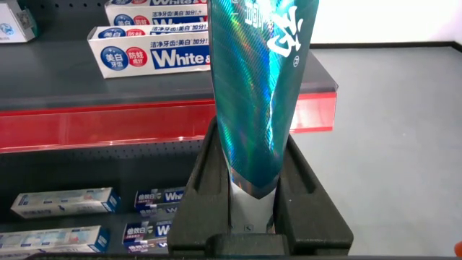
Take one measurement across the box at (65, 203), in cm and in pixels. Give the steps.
Real size ≈ 5.9 cm
Edges: (64, 191), (66, 215)
Apparent size = √((66 − 64)² + (215 − 191)²) = 24 px
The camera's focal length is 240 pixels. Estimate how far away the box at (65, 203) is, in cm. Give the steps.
Distance = focal length × real size ÷ apparent size = 240 × 5.9 ÷ 24 = 59.0 cm
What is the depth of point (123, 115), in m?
0.237
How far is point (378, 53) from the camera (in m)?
1.830
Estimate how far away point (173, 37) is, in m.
0.244
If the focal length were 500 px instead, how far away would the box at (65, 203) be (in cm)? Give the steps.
Distance = focal length × real size ÷ apparent size = 500 × 5.9 ÷ 24 = 122.9 cm
